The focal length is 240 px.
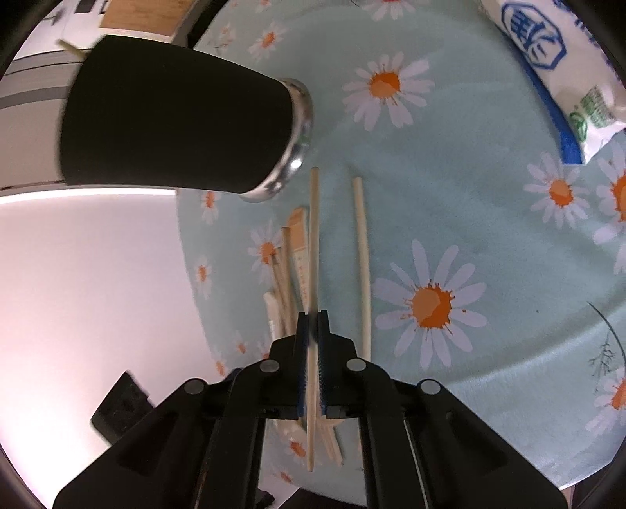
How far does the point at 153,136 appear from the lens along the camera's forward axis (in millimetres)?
98

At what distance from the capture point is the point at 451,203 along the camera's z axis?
0.102 meters

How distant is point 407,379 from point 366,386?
7.2 cm

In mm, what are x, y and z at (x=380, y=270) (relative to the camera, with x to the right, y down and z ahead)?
(39, 6, 132)

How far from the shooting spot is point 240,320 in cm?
24.1

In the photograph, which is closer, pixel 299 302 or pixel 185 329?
pixel 299 302

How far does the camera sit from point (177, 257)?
1.396 m

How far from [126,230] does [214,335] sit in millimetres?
1387

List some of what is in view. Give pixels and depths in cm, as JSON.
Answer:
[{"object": "holder", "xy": [171, 117], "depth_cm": 9.8}]

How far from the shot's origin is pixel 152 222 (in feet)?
4.359

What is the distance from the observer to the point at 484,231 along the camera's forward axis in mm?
92

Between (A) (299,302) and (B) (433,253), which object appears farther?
(A) (299,302)

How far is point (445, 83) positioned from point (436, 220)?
8.0 cm

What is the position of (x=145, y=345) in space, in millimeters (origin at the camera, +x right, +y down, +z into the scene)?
(-922, 475, 1048)

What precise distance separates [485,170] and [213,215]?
10.59 inches

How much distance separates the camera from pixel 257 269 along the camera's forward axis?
0.211 m

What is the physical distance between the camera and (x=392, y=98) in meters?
0.113

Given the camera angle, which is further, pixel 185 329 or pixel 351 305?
pixel 185 329
